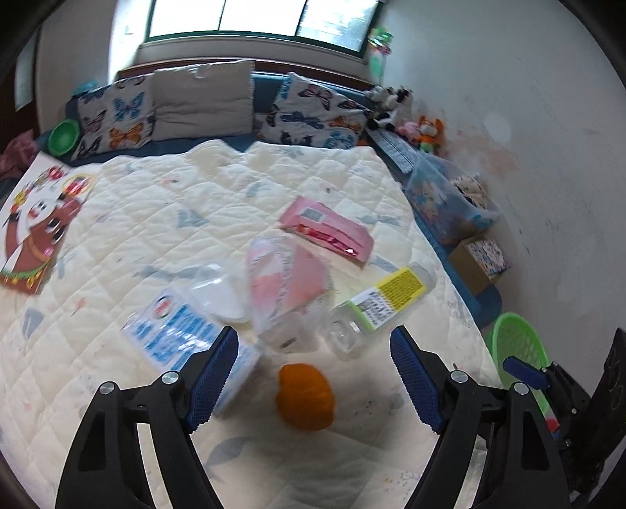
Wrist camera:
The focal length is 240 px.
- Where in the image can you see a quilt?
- 157,219
